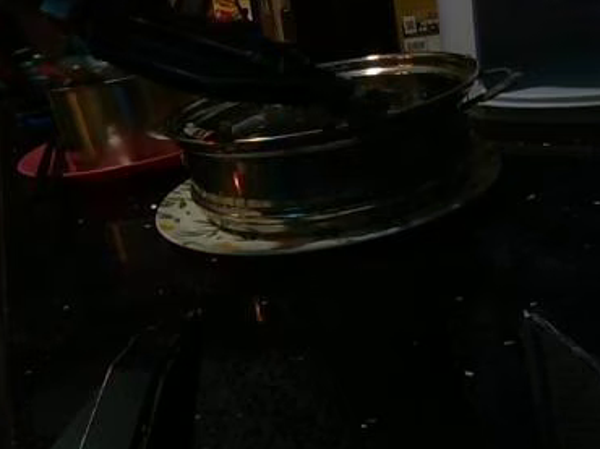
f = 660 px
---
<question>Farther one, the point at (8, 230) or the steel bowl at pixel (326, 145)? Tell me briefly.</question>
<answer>The point at (8, 230), I'd say.</answer>
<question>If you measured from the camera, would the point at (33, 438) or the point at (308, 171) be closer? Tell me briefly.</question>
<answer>The point at (33, 438) is nearer the lens.</answer>
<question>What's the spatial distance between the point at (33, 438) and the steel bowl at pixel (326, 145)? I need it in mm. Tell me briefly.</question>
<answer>Roughly 166 mm.</answer>
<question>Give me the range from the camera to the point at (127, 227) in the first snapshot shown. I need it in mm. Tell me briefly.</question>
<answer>Somewhere near 402 mm.</answer>
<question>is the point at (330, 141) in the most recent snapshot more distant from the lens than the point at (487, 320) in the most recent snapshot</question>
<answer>yes</answer>
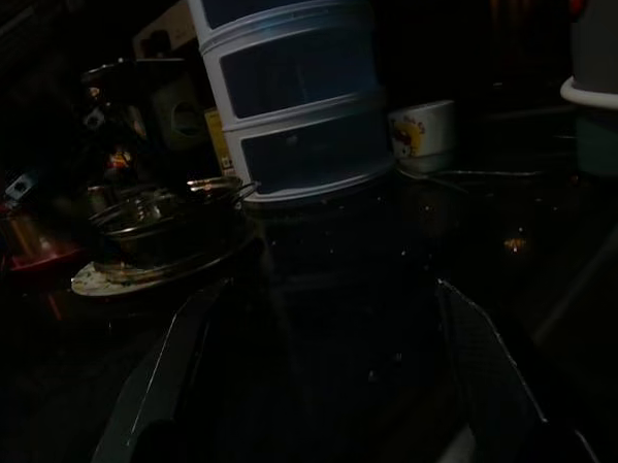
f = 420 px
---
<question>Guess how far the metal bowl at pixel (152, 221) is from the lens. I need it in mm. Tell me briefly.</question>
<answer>The metal bowl at pixel (152, 221) sits about 362 mm away.</answer>
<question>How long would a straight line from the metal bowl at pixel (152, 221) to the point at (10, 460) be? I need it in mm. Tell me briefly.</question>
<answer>About 205 mm apart.</answer>
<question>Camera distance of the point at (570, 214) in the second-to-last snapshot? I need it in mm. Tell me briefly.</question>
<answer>I'd say 312 mm.</answer>
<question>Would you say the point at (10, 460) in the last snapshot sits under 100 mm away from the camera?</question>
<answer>no</answer>
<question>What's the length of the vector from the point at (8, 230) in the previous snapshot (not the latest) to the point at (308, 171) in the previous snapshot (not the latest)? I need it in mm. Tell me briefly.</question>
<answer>Roughly 242 mm.</answer>
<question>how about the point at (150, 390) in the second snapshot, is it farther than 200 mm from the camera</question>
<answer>no</answer>
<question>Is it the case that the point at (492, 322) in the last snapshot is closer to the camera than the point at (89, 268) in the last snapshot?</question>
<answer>yes</answer>
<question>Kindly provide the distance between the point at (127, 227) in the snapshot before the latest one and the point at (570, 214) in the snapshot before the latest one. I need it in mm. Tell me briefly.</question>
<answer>Around 249 mm, point to point.</answer>
